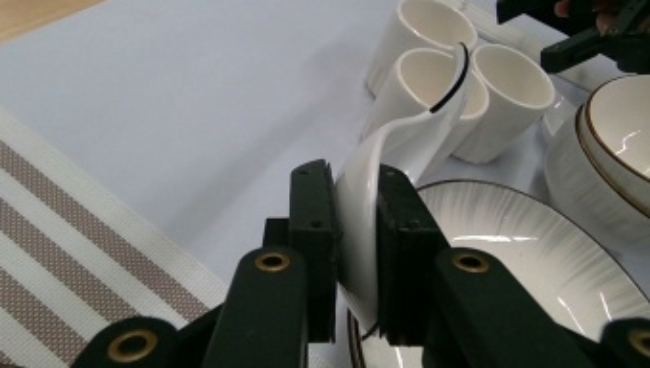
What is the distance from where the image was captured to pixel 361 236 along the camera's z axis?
3.51 inches

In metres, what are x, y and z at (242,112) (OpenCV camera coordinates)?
(-0.057, -0.050, 0.286)

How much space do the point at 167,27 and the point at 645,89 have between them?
1.143 ft

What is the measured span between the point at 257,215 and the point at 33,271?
0.114 metres

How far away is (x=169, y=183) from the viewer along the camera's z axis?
0.239 m

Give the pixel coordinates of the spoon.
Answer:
(386, 160)

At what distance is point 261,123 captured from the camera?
0.285 m

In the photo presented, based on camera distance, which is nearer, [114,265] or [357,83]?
[114,265]

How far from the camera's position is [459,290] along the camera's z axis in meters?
0.066

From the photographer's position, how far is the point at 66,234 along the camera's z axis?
20.5 centimetres

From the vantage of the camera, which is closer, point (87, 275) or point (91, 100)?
point (87, 275)

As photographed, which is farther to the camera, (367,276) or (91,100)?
(91,100)

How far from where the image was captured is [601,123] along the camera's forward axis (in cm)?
29.6

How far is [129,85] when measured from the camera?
0.890 feet

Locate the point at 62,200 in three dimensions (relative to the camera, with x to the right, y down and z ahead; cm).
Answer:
(-14.0, 0.9, 21.5)

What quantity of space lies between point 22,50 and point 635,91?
417 mm

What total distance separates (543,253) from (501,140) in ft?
0.268

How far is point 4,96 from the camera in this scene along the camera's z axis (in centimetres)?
23.9
